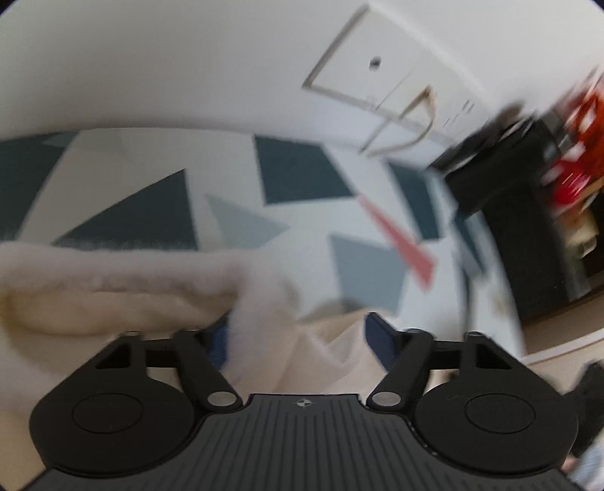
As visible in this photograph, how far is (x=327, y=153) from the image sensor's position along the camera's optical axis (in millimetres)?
278

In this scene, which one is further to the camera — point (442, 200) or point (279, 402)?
point (442, 200)

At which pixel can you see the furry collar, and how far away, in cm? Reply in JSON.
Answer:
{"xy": [113, 275], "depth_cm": 12.8}

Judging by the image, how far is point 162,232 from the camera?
6.35 inches

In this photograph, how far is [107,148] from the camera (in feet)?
0.512

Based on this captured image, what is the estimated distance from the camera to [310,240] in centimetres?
22.1

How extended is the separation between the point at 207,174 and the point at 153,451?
18.6 cm

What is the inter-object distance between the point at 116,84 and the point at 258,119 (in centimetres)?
12.5

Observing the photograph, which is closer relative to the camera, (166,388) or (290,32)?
(166,388)

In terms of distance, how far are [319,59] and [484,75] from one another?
21.3 centimetres

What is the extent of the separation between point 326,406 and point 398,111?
0.298 meters

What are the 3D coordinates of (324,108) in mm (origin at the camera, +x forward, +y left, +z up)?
(237, -21, 134)

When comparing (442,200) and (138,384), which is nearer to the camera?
(138,384)

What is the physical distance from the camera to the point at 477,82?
24.0 centimetres

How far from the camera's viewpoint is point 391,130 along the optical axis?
0.976 ft

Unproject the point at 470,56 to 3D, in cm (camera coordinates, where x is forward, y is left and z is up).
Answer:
(20.0, -17.3, 20.3)

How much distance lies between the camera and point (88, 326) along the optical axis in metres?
0.115

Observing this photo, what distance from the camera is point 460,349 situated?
0.083 metres
